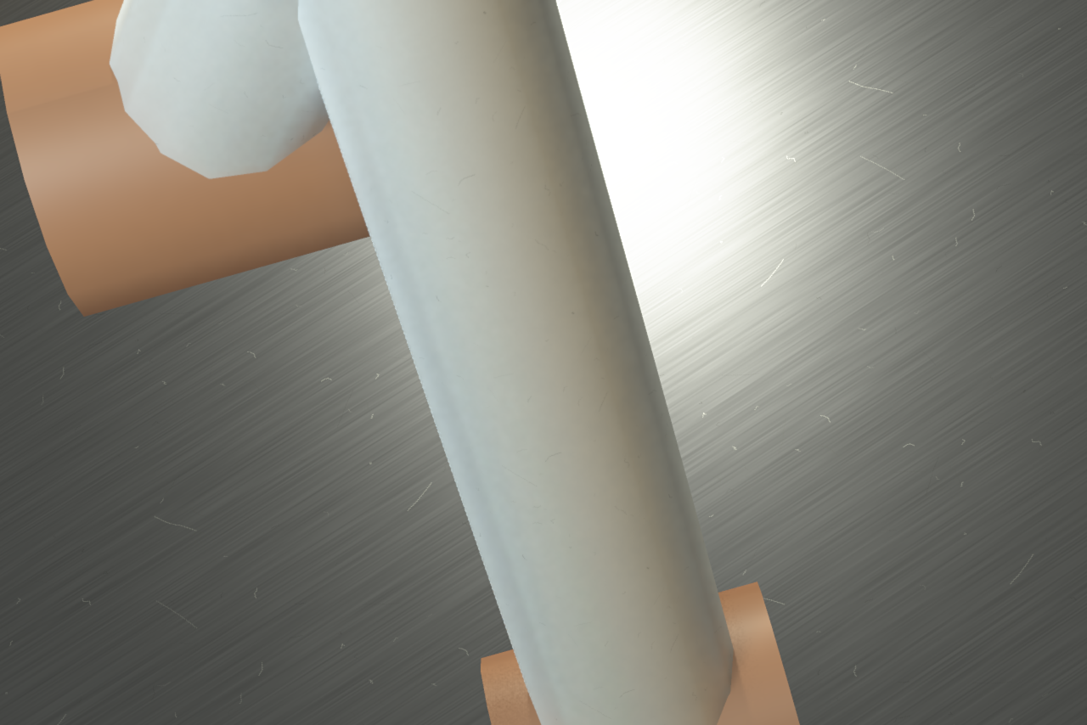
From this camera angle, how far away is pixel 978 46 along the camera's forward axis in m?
1.714

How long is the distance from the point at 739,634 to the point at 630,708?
0.064 m

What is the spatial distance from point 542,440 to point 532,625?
0.102m

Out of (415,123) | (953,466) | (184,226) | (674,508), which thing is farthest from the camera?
(953,466)

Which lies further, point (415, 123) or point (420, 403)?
point (420, 403)

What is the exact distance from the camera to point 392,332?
1685 mm

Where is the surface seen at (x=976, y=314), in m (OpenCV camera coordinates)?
(0.199, -0.022, 1.636)

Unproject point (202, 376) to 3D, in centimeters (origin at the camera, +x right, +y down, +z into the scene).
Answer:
(-16.2, 0.7, 169.0)

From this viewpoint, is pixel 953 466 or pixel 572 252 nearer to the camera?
pixel 572 252

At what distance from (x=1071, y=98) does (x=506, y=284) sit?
0.650 meters

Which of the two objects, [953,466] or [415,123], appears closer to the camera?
[415,123]

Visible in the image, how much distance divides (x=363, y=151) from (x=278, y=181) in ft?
0.201

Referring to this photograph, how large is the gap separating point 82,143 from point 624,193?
61.1cm

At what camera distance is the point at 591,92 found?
173.8cm

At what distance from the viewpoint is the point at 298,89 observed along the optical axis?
1083mm

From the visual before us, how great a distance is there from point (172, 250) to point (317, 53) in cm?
11.5

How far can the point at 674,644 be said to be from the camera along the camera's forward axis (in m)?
1.247

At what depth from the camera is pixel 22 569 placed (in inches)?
65.00

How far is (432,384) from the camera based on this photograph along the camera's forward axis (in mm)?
1156

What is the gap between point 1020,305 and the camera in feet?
5.364

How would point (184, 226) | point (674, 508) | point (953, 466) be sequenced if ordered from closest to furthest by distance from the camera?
1. point (184, 226)
2. point (674, 508)
3. point (953, 466)

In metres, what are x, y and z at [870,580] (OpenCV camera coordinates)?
(0.145, 0.096, 1.575)

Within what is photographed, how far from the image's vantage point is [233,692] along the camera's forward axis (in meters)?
1.599
